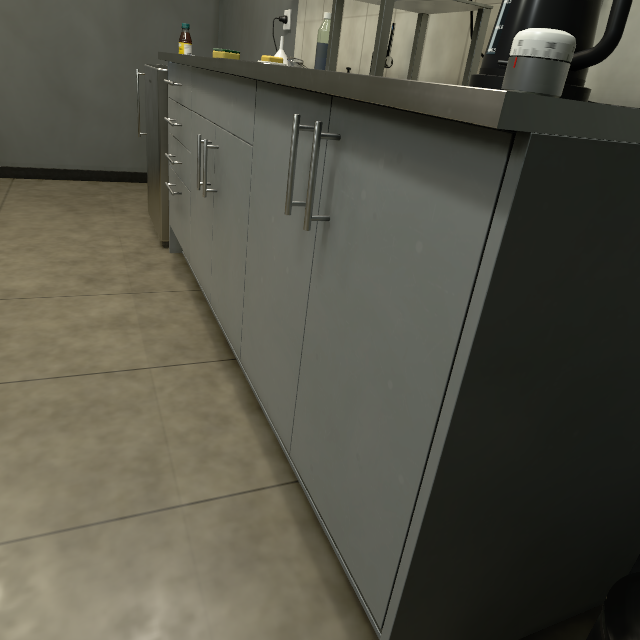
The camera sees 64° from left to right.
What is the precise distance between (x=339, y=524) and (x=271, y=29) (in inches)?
102.75

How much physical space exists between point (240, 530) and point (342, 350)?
530 millimetres

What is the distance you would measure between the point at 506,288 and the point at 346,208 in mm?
332

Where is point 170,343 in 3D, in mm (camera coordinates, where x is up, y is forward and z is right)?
(-82, 1789, -523)

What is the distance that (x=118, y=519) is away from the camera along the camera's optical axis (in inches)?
43.11

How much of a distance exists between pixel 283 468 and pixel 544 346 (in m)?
0.855

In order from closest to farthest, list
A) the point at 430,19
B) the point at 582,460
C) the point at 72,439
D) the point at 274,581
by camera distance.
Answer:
the point at 582,460 → the point at 274,581 → the point at 72,439 → the point at 430,19

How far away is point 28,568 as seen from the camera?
0.970 meters

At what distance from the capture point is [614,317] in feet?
2.053

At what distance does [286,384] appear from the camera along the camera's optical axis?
3.619 feet

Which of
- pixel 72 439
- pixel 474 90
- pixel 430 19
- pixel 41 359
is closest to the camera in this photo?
pixel 474 90

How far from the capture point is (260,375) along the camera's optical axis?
1278 mm

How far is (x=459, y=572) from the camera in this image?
75.6 centimetres

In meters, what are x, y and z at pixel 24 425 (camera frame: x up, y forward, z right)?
(-0.273, 1.324, -0.764)

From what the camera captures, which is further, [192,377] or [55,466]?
[192,377]

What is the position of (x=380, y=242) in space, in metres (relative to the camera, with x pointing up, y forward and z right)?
(0.107, 0.704, 0.083)

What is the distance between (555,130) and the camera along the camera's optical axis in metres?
0.464

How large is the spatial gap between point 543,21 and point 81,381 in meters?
1.437

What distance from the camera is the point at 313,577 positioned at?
1.025 metres

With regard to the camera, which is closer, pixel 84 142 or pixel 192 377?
pixel 192 377

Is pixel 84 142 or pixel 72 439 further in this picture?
pixel 84 142

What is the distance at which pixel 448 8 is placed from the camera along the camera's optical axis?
3.618 feet

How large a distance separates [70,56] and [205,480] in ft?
10.983
